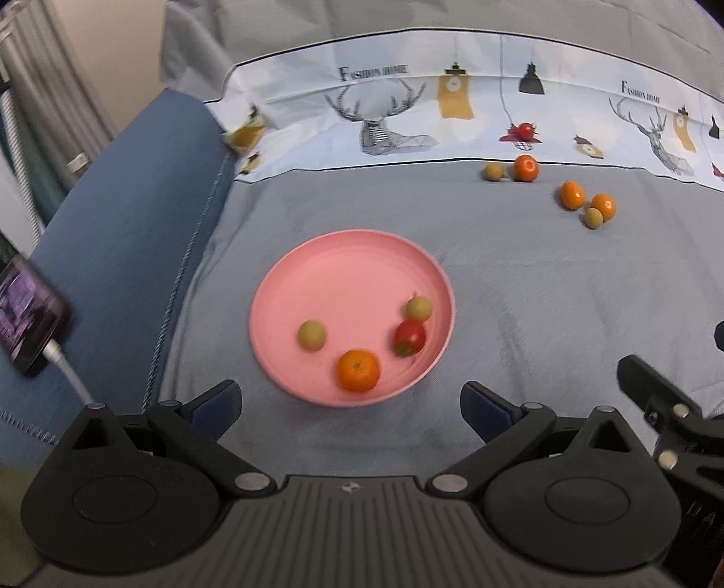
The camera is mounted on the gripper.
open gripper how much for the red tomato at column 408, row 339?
1.2 inches.

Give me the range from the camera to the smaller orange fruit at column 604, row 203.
14.0 inches.

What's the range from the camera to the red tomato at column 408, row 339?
11.8 inches.

